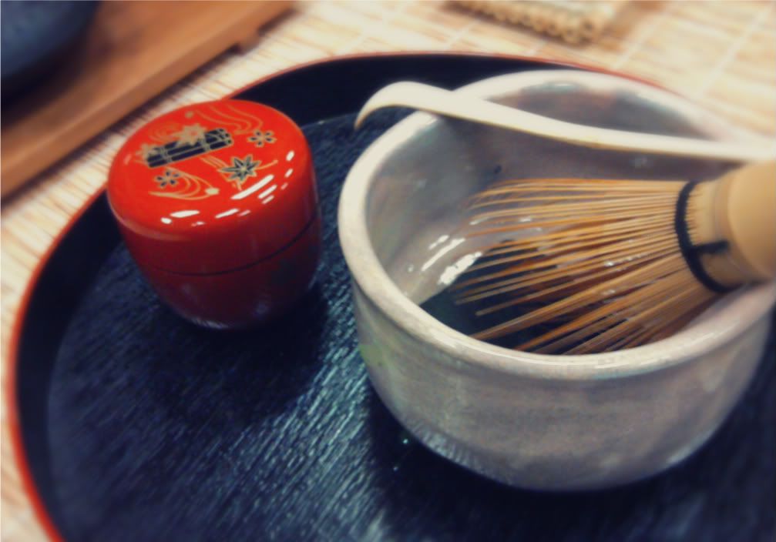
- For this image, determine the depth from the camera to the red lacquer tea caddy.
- 31.5 cm
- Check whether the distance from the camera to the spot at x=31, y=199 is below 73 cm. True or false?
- true
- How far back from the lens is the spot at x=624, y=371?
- 25.5 cm
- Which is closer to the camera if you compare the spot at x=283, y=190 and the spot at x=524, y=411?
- the spot at x=524, y=411
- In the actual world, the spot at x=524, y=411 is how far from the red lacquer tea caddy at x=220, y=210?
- 11.3 cm
